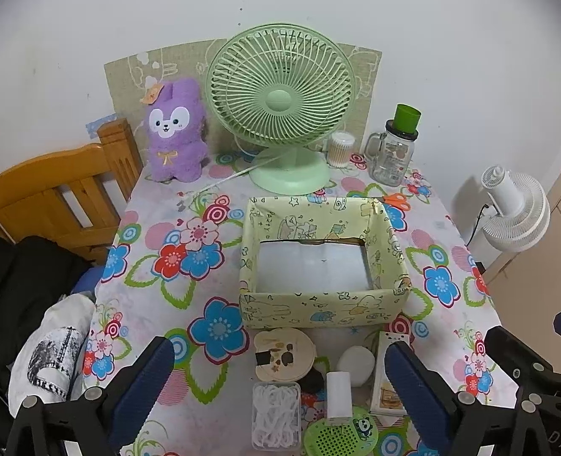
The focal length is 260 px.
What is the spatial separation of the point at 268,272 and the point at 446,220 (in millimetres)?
424

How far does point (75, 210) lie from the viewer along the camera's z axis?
64.4 centimetres

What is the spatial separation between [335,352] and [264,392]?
0.363 ft

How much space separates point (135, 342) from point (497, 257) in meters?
1.645

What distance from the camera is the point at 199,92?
481 mm

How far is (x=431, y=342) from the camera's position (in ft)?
1.047

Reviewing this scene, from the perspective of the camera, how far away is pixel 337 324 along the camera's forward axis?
321 mm

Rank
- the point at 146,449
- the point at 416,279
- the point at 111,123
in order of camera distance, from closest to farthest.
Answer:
the point at 146,449 < the point at 416,279 < the point at 111,123

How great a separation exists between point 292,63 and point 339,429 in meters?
0.466

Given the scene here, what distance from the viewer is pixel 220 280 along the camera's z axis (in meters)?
0.384

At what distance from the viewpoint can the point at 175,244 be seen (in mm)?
429

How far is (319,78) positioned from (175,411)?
1.554 ft

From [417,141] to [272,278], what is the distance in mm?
587

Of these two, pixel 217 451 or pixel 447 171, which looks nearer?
pixel 217 451

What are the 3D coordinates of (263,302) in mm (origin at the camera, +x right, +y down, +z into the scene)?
(-18, 80, 271)

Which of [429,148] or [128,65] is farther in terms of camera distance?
[429,148]

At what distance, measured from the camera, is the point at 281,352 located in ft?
0.991

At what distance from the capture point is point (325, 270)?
0.395m

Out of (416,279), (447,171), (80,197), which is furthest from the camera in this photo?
(447,171)

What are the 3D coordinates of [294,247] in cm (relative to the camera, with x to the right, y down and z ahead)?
(2.3, 3.1, 42.1)

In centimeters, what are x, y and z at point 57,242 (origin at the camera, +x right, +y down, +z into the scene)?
(-80.9, 1.6, 68.5)

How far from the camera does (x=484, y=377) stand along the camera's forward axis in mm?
271
